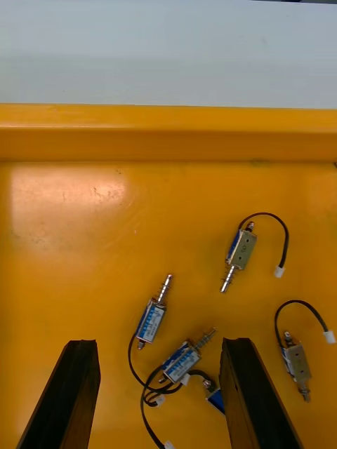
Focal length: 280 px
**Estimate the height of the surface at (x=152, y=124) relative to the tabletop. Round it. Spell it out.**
Seven centimetres

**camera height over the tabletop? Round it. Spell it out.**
Twenty-three centimetres

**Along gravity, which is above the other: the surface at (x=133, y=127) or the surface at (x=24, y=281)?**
The surface at (x=133, y=127)

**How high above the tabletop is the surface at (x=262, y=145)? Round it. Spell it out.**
Four centimetres

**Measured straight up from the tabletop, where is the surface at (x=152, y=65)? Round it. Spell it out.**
Zero centimetres

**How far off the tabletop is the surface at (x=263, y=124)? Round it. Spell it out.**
Seven centimetres

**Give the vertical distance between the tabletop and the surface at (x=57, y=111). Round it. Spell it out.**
Seven centimetres

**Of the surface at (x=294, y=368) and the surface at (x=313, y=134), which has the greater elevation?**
The surface at (x=313, y=134)

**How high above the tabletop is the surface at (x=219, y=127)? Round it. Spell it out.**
Seven centimetres

